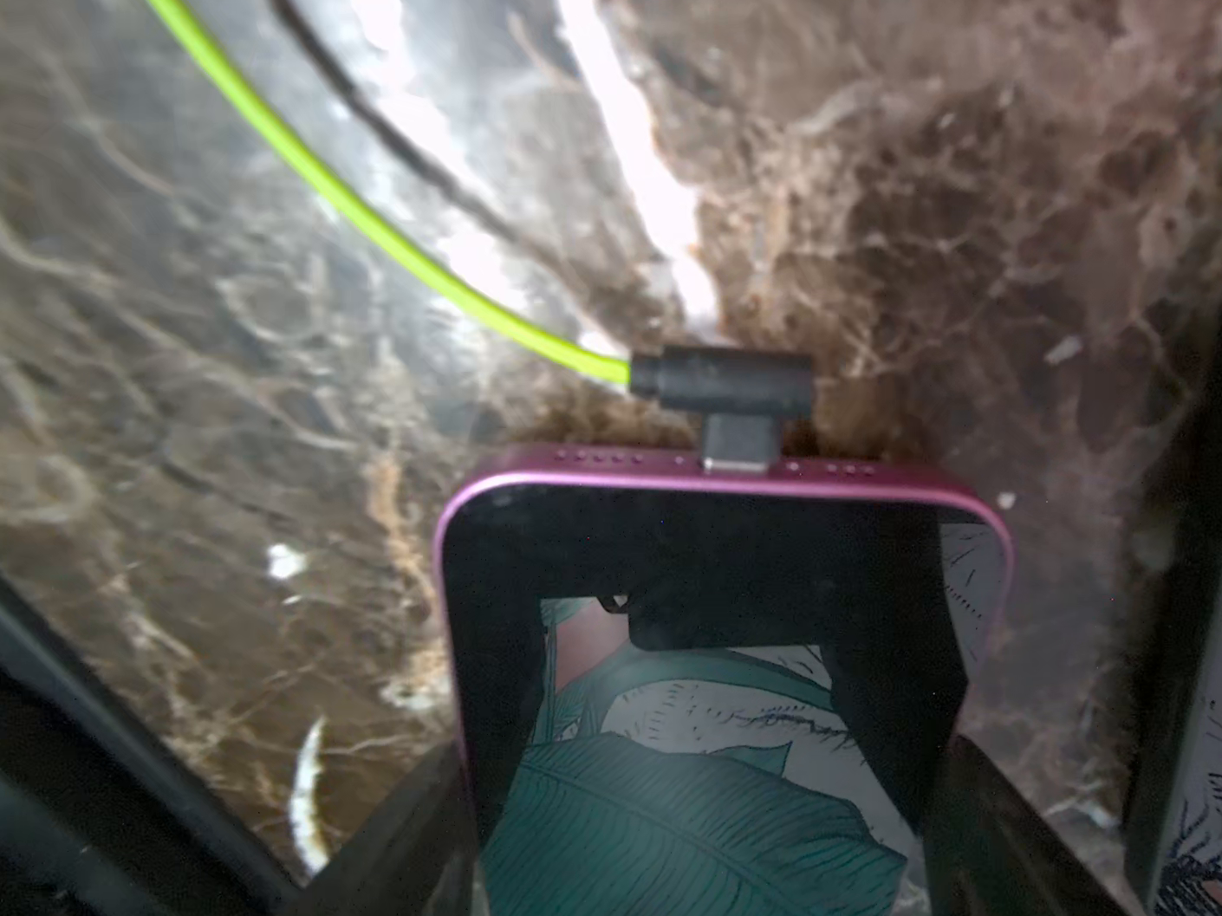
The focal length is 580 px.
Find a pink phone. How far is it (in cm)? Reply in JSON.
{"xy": [720, 639], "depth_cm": 7.5}
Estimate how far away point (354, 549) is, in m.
0.09
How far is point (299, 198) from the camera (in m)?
0.07
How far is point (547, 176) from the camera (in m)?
0.07
